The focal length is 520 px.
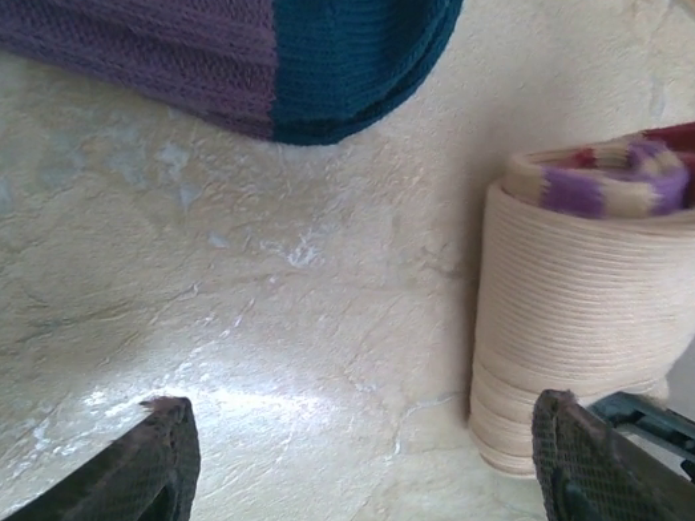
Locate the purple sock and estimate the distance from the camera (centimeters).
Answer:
(108, 8), 8.7 centimeters

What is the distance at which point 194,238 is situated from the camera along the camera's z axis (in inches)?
4.53

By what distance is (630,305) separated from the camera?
127mm

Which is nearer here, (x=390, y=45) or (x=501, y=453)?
(x=390, y=45)

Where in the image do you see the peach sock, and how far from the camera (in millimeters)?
(594,314), 128 millimeters

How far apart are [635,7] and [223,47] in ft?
0.484

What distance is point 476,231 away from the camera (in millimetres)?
154

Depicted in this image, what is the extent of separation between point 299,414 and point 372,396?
23 mm

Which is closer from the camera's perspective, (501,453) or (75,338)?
(75,338)

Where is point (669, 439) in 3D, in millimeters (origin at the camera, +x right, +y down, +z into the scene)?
(94, 52, 150)

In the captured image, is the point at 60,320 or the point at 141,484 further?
the point at 60,320

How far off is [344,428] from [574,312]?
70 millimetres

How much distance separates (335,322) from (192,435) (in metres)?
0.052

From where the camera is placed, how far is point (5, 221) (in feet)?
0.320

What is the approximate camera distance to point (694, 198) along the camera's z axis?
12.1 cm

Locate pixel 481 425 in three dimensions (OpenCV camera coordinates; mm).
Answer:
(41, 51, 160)

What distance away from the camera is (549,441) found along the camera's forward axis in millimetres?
88

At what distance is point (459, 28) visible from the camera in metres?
0.135

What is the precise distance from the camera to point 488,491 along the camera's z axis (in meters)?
0.185
